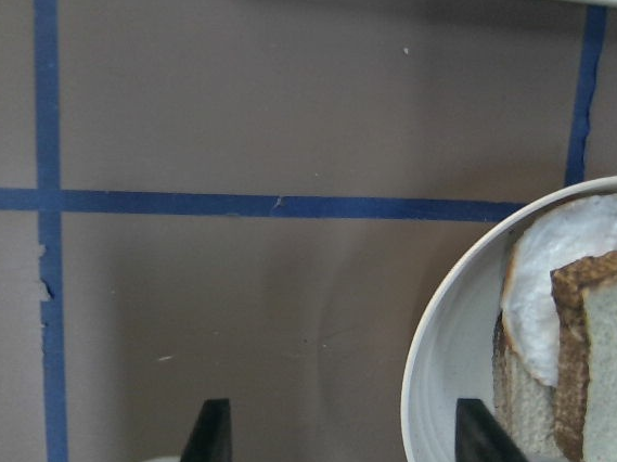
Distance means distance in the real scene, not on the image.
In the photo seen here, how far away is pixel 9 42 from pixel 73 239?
8.6cm

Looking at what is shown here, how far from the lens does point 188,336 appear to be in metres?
0.236

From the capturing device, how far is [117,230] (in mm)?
225

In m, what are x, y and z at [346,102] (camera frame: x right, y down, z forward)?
(0.017, -0.057, 0.226)

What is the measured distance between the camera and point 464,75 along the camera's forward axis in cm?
22.9

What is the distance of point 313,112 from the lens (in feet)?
0.739

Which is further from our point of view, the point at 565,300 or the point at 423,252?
the point at 423,252

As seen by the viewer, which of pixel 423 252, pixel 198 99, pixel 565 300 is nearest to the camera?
pixel 565 300

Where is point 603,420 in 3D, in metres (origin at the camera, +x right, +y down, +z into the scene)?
(0.124, 0.080, 0.211)

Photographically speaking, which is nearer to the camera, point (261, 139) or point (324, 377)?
point (261, 139)

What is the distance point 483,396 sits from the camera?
0.819 feet

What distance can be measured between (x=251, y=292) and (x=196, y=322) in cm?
2.9

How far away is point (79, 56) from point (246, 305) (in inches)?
5.11

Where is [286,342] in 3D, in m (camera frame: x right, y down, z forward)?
(-0.010, 0.054, 0.241)

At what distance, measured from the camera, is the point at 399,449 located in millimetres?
256

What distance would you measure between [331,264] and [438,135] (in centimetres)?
7.7

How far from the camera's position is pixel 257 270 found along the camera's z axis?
0.767 feet

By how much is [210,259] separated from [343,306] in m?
0.066

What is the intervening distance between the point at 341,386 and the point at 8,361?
0.157 m

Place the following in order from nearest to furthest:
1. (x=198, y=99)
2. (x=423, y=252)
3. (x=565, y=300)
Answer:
(x=565, y=300), (x=198, y=99), (x=423, y=252)

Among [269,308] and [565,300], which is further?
[269,308]

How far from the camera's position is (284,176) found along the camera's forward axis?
22.8 cm

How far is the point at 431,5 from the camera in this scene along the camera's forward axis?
0.223 meters
